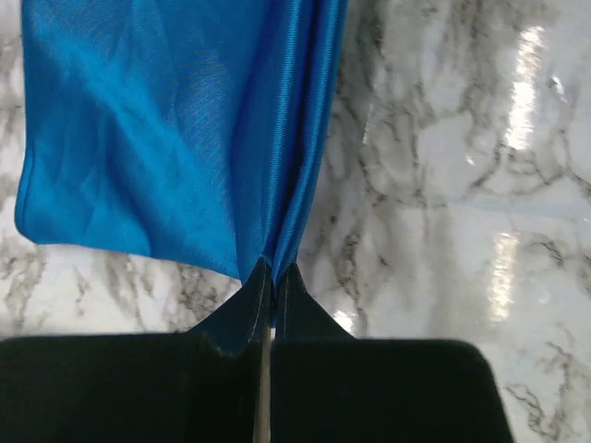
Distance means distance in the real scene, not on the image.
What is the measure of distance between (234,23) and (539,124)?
171 mm

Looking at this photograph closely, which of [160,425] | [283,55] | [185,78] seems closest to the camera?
[160,425]

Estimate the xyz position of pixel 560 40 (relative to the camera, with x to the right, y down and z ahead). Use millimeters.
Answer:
(127, -90, 173)

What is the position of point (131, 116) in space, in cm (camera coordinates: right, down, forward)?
(-10.2, -6.7, 22.0)

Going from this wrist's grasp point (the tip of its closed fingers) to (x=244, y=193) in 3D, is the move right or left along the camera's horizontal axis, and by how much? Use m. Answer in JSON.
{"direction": "left", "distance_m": 0.023}

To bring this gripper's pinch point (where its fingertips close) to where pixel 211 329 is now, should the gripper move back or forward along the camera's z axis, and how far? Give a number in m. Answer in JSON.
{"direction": "back", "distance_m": 0.071}

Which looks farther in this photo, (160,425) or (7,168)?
(7,168)

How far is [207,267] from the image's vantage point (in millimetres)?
218

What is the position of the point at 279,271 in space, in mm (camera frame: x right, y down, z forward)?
(-7, 16, 127)

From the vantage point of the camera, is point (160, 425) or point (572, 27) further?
point (572, 27)

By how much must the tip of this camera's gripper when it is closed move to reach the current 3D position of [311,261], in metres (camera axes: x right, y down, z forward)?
(0.014, 0.002, 0.059)

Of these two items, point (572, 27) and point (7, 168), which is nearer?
point (572, 27)

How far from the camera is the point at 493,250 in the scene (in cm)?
18.6

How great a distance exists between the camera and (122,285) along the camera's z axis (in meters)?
0.236

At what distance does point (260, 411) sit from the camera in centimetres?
6.8

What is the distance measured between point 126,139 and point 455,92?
0.623 ft

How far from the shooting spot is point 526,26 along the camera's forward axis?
17.6 cm

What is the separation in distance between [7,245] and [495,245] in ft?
1.038

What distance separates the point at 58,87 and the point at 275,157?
0.174 m

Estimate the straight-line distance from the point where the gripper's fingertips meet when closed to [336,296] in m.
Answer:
0.067

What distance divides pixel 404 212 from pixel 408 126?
0.046 m

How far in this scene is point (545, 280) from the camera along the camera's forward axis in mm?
182

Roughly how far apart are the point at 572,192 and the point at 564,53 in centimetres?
6.7

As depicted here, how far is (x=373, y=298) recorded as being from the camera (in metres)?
0.202

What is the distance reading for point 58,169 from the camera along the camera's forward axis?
0.235 meters

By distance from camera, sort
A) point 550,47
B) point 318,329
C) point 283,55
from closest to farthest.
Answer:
1. point 318,329
2. point 283,55
3. point 550,47

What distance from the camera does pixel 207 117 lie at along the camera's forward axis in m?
0.211
